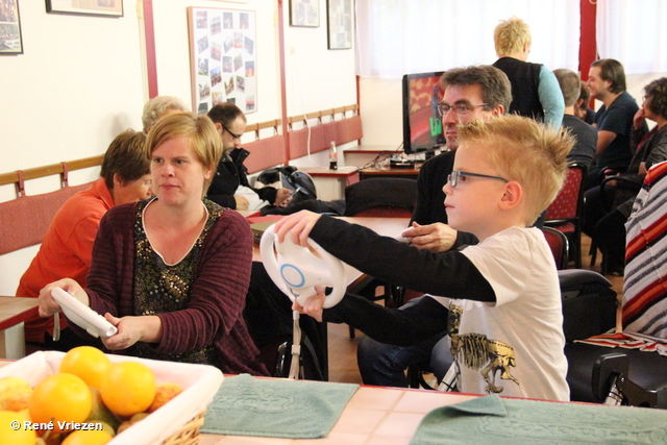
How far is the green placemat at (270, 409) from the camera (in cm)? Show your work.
Endpoints: (201, 432), (358, 387)
True span ≈ 28.0 cm
Span in pixels = √((358 - 201)² + (432 - 387)²) = 163 px
Focal length ≈ 730 px
Depth = focal length · true span / span in pixels = 730 · 28.0 / 163 = 125.4 cm
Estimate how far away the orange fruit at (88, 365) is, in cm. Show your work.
Endpoints: (65, 354), (105, 373)
True span ≈ 6.6 cm
Span in pixels = √((105 - 65)² + (373 - 354)²) = 44 px
Depth = focal length · true span / span in pixels = 730 · 6.6 / 44 = 109.5 cm
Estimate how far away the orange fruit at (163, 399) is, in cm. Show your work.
Endpoints: (147, 411), (180, 386)
True span ≈ 5.8 cm
Span in pixels = √((180 - 147)² + (411 - 386)²) = 41 px
Depth = focal length · true span / span in pixels = 730 · 5.8 / 41 = 103.3 cm
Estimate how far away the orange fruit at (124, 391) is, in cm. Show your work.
Endpoints: (99, 389), (156, 389)
True span ≈ 7.9 cm
Span in pixels = 156 - 99 = 57 px
Depth = focal length · true span / span in pixels = 730 · 7.9 / 57 = 101.2 cm
